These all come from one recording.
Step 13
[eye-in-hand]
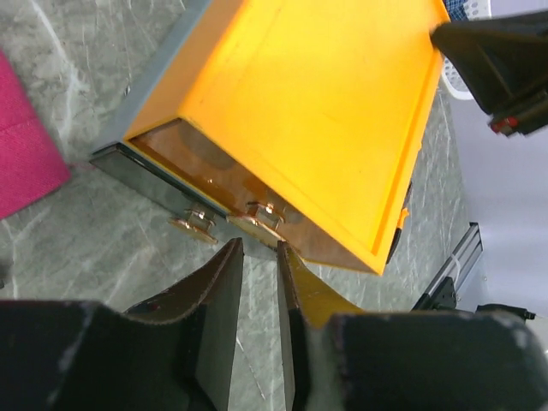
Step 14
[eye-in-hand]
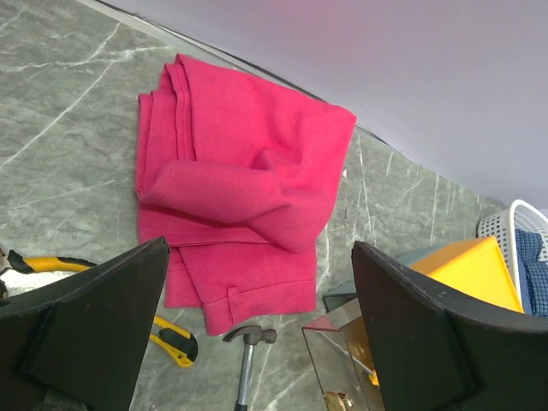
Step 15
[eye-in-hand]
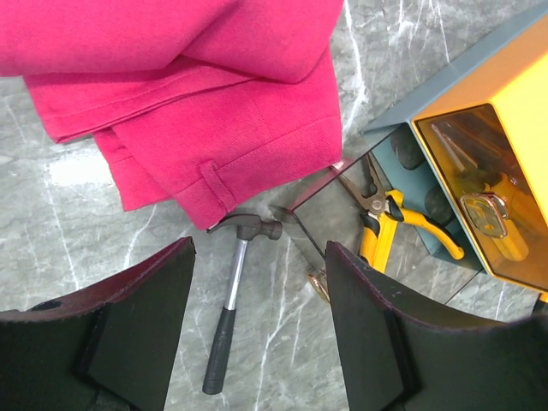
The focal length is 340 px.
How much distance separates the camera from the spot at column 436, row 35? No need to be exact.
35 centimeters
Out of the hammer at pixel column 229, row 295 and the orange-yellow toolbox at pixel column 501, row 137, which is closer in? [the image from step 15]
The orange-yellow toolbox
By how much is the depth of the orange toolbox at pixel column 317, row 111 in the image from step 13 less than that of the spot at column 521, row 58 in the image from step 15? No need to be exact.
4 centimeters
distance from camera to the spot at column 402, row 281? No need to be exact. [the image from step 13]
53 centimeters
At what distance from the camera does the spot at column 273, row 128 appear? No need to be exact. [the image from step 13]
16 centimeters
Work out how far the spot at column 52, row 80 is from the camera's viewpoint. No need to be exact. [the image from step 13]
22 centimeters
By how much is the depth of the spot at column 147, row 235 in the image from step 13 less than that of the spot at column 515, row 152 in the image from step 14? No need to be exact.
38 centimeters
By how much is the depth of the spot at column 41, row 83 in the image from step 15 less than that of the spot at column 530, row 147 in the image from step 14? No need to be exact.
39 centimeters
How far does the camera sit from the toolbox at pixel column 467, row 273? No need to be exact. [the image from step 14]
44 centimeters
